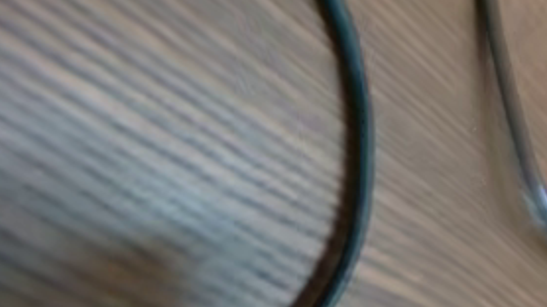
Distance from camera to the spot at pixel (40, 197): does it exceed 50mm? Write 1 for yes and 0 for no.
1
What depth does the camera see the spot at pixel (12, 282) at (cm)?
13
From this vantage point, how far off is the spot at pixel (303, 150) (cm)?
16
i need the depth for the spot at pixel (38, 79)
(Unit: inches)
5
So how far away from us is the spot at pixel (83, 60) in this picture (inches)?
5
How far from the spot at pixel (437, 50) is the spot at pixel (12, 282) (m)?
0.13
